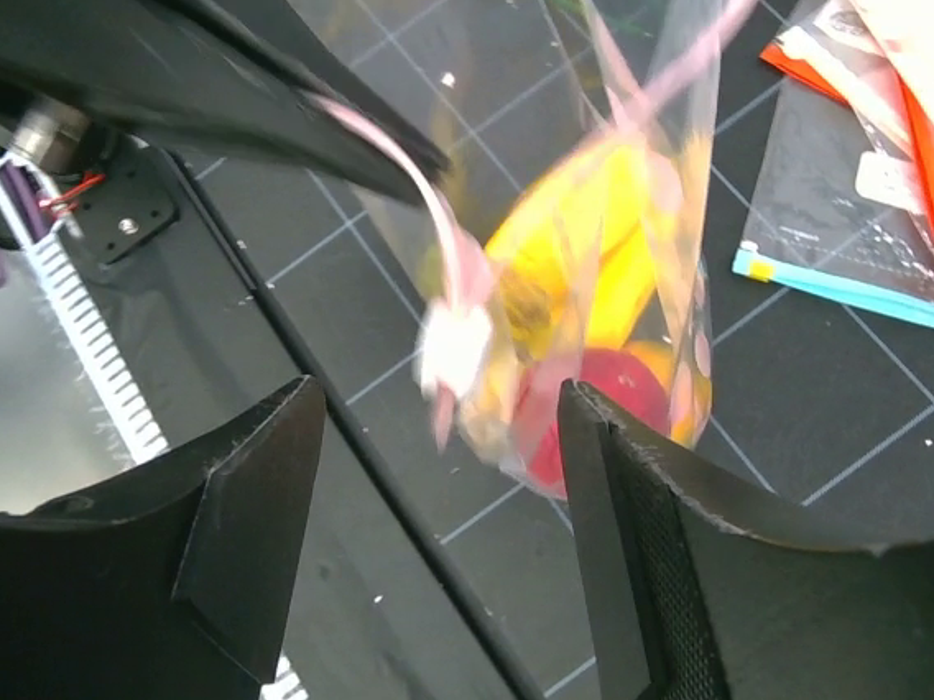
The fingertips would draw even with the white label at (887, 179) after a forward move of 24.0 centimeters.
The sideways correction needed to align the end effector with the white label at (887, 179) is 27.5 centimeters right.
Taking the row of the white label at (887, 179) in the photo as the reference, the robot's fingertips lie below it.
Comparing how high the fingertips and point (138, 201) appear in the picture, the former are lower.
